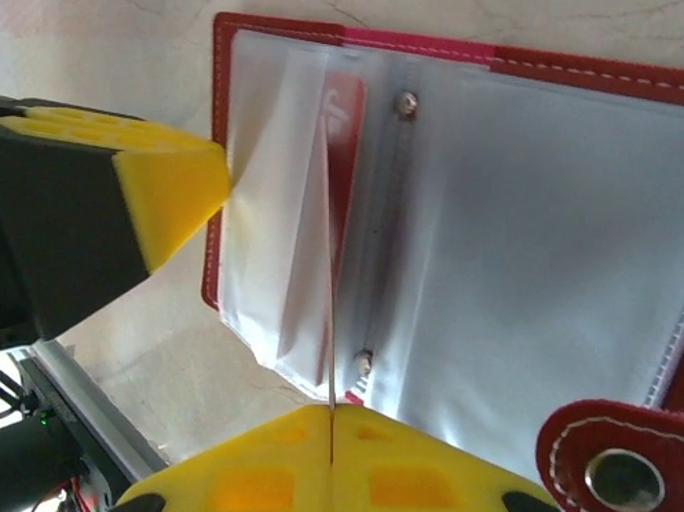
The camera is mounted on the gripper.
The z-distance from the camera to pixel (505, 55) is 4 inches.
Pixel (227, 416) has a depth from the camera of 9 inches.
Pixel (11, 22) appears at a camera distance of 13 inches.
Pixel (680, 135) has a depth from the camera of 4 inches.
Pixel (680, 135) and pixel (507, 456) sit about 3 inches from each other.
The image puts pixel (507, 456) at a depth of 5 inches.
